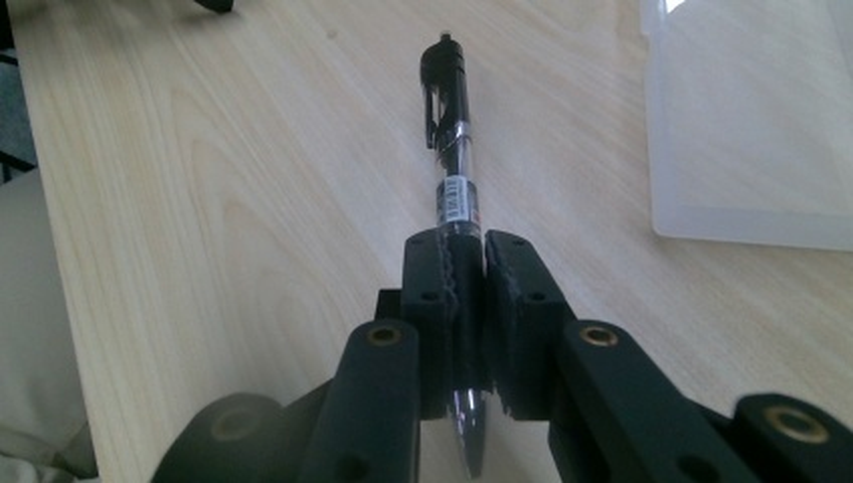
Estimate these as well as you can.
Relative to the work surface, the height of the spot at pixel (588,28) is 0.0 cm.
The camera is 13.4 cm above the work surface.
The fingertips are 3.1 cm off the work surface.
